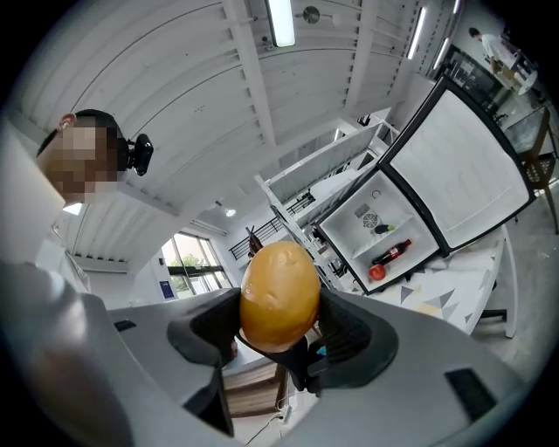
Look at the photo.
pixel (200, 177)-the fridge at (377, 230) closer to camera: fridge at (377, 230)
spatial distance the potato at (278, 280) to the fridge at (377, 230) (cm): 71
the potato at (278, 280) depth value (cm): 9
distance from camera to pixel (191, 251) (cm): 464
pixel (326, 306)-to-pixel (201, 234) depth gap (cm): 565
measured depth of pixel (347, 284) (cm): 104
depth of pixel (283, 336) (cm): 8
